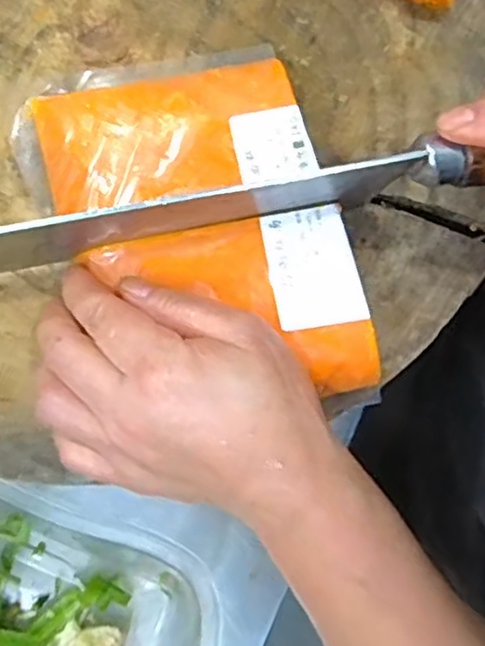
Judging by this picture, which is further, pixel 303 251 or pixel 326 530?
pixel 303 251

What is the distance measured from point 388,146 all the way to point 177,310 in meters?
0.15

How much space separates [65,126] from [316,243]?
5.20 inches

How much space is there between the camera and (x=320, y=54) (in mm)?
335

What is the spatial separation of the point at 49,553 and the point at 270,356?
206 mm

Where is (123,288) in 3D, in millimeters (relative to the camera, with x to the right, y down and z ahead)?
(-50, -16, 276)

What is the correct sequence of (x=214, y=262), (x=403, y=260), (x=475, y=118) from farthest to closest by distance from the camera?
(x=403, y=260) > (x=214, y=262) > (x=475, y=118)

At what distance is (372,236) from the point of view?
33.0 cm

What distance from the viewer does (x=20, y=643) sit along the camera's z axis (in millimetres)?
386

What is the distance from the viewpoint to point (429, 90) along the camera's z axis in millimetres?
338

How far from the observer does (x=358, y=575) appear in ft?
0.85

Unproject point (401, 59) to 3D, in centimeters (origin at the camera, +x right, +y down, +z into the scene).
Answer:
(8.5, -14.0, 33.8)

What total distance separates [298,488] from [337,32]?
230mm

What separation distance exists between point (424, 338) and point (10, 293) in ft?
0.65

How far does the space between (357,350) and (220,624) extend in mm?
201

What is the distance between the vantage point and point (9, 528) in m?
0.38

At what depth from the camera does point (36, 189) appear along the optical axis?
307 millimetres

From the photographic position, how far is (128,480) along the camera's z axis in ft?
0.91

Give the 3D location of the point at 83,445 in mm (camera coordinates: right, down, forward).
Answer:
(-65, 48, 274)

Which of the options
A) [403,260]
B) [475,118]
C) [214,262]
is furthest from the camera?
[403,260]

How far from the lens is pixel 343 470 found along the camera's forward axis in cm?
26.6

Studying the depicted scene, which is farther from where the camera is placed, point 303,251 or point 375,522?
point 303,251

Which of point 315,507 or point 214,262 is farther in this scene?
point 214,262
